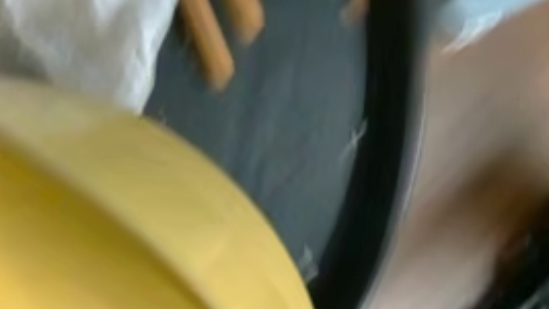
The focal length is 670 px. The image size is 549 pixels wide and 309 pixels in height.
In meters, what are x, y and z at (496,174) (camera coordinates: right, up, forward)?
(0.135, -0.012, 0.395)

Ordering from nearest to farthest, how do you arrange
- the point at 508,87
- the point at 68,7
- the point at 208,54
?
the point at 68,7 < the point at 208,54 < the point at 508,87

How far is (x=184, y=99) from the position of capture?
0.270 m

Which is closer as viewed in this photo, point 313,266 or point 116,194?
point 116,194

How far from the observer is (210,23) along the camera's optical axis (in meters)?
0.268

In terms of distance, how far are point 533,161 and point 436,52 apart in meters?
0.113

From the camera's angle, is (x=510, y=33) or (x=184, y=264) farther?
(x=510, y=33)

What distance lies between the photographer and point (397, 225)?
0.329 metres

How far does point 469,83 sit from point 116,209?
33.2 centimetres

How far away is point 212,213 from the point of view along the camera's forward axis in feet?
0.315

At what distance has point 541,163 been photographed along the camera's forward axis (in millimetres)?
423

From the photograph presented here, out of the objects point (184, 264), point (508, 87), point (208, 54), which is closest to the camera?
point (184, 264)

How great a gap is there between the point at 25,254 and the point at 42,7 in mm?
105

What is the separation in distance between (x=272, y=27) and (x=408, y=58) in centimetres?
7.3

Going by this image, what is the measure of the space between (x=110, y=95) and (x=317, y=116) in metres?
0.116

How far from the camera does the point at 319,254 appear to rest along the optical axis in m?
0.311

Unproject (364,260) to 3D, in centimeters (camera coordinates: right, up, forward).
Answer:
(4.4, -5.1, 31.5)

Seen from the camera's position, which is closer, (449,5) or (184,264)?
(184,264)

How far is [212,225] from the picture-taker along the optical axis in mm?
93

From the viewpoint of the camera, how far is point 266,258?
10.0 cm

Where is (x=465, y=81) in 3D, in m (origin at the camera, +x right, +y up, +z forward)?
(0.110, 0.041, 0.377)

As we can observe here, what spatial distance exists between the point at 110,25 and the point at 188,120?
2.43 inches

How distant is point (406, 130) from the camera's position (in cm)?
32.5
